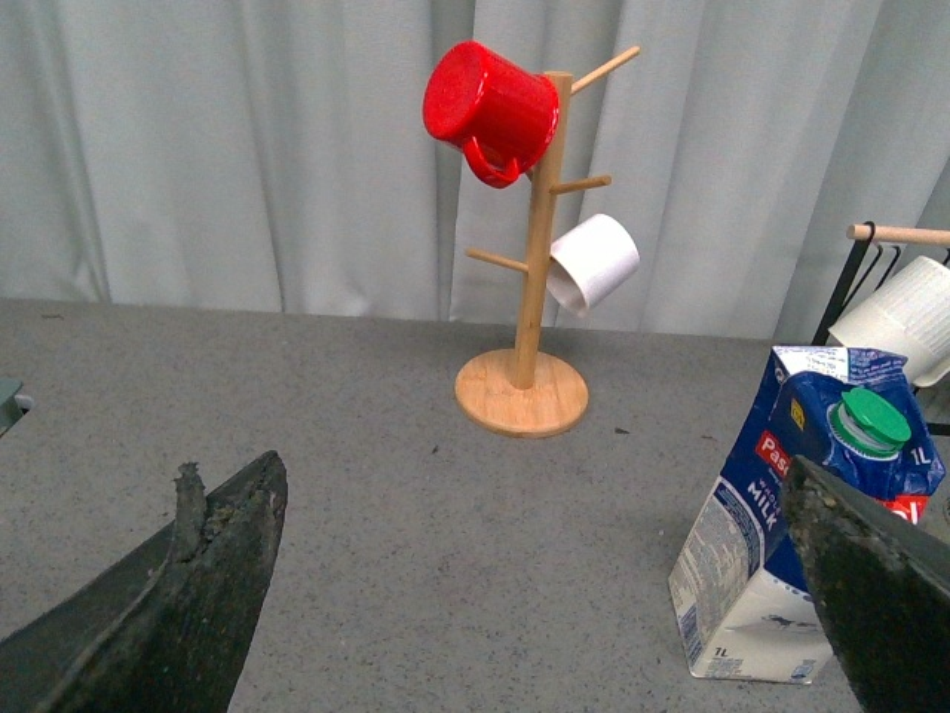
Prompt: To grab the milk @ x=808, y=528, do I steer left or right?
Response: Right

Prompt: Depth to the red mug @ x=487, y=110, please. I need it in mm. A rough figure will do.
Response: 373 mm

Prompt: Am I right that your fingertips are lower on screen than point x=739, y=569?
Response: No

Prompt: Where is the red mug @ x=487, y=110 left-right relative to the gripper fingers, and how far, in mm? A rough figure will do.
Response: Left 1 mm

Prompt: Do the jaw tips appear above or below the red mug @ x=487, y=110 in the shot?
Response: Below

